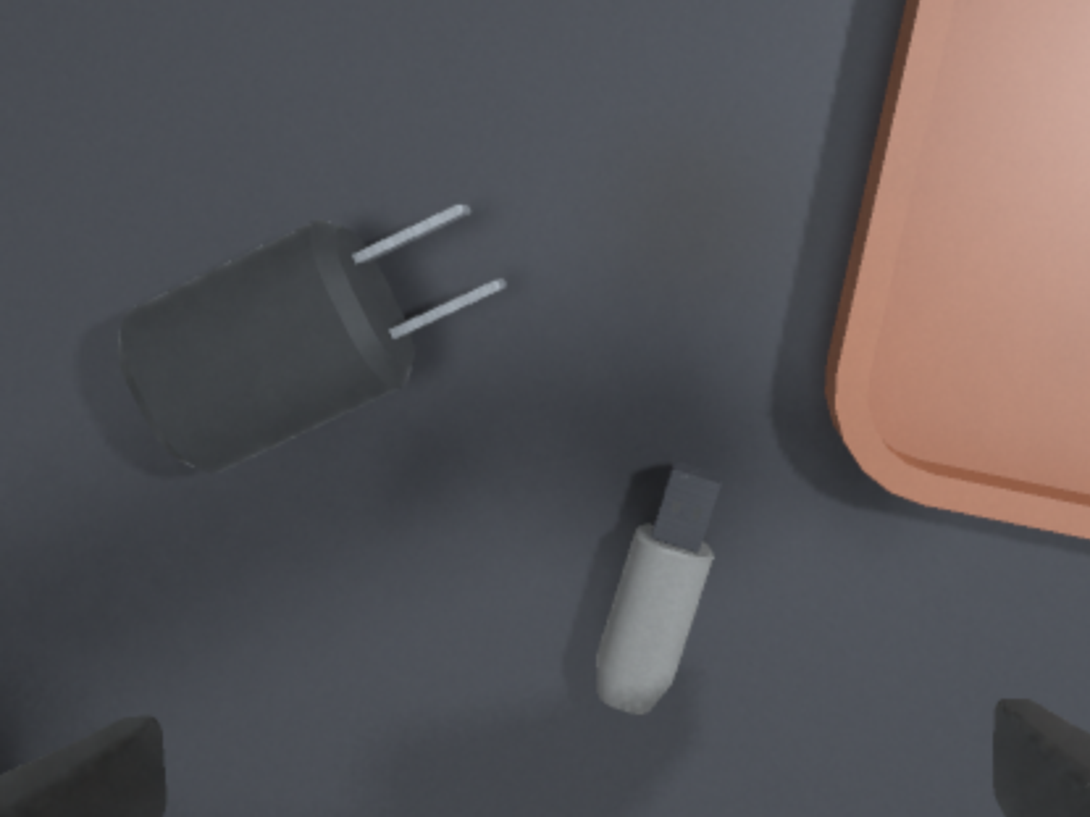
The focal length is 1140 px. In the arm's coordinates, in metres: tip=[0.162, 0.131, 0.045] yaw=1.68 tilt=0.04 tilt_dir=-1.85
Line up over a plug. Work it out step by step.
Plug: pixel (657, 595)
Going straight down, the gripper lands at: (612, 608)
Error right in the picture ≈ 0.008 m
Error up in the picture ≈ 0.004 m
Picture right, in the arm's axes = (cos(yaw), sin(yaw)) = (cos(1.68), sin(1.68)) = (-0.109, 0.994)
Picture up, in the arm's axes = (-sin(yaw), cos(yaw)) = (-0.994, -0.109)
Move = error right × picture right + error up × picture up = 0.008 × (-0.109, 0.994) + 0.004 × (-0.994, -0.109) = (-0.005, 0.008) m
Goal = tip + move = (0.162, 0.131) + (-0.005, 0.008) = (0.157, 0.139) m
Length of the move = √((-0.005)² + 0.008²) = 0.009 m
Already lined up (within 0.02 m)? 0.009 < 0.02, so yes
